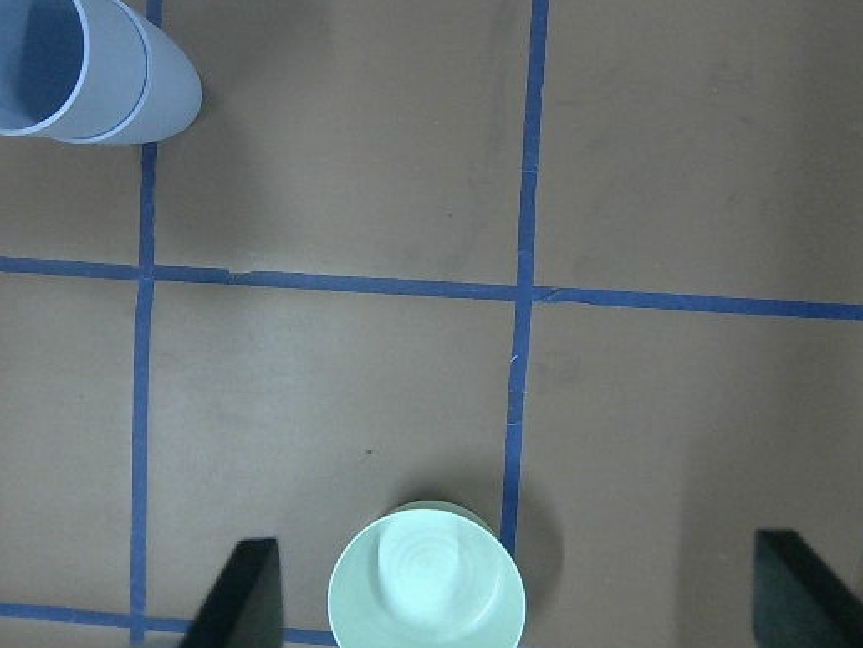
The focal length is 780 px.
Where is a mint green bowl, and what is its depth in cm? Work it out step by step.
Location: (427, 593)
Endpoints: (330, 586), (522, 586)
Span in pixels = 522 - 330 = 192 px
True span ≈ 11.7 cm
Distance from the camera = focal length × true span / span in pixels = 780 × 11.7 / 192 = 47.5 cm
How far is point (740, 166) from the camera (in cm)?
47.6
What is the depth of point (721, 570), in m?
0.497
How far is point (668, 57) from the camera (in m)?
0.474
